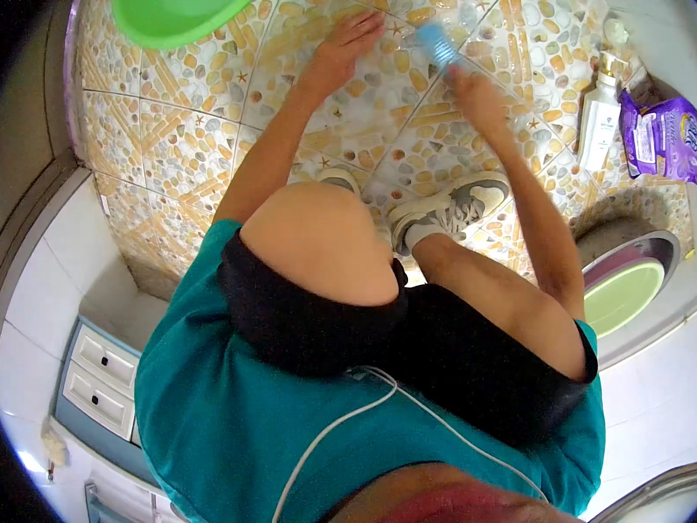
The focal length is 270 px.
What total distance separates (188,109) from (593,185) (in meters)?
0.912

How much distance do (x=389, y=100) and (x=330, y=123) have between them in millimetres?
116

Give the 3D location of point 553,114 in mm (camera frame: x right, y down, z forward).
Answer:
(370, -273, 325)

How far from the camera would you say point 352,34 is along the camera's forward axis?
0.983 feet

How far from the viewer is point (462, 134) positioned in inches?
16.33

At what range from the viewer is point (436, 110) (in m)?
0.389

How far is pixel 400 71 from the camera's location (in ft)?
1.135

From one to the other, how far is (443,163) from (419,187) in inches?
3.10

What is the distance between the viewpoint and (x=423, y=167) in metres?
0.492

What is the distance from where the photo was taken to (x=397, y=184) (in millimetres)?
541

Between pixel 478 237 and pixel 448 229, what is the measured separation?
0.645 ft

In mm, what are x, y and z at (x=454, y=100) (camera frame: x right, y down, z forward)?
(173, -271, 363)

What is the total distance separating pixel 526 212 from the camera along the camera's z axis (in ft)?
0.979

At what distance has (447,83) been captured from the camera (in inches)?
13.58

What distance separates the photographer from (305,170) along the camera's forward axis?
1.737 feet

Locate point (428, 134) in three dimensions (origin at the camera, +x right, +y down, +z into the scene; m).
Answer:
(0.142, -0.234, 0.434)
